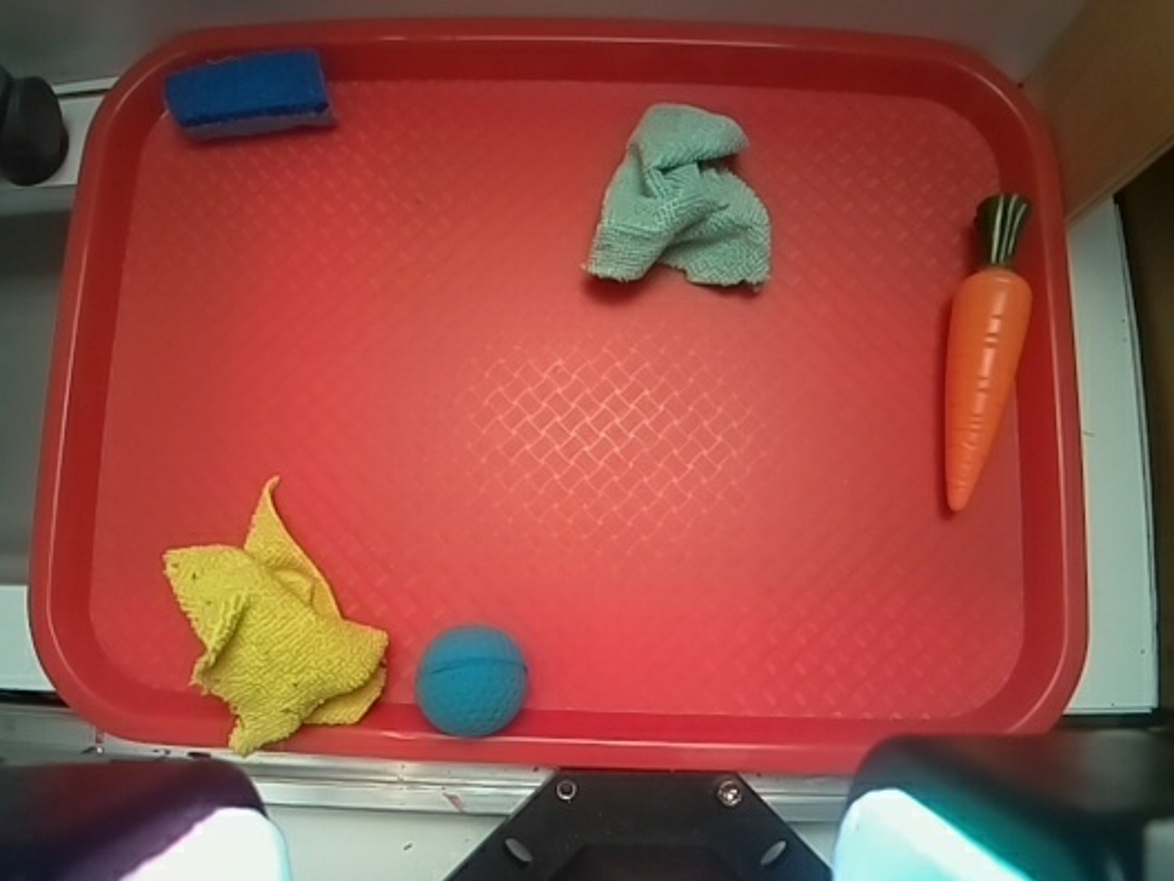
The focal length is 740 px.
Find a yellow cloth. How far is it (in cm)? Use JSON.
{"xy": [269, 633], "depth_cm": 24.1}
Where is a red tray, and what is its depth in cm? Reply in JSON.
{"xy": [555, 476], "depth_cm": 29.2}
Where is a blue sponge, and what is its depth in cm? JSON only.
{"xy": [247, 94], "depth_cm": 29.9}
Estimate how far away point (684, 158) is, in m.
0.28
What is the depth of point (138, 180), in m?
0.31
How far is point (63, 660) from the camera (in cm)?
28.4
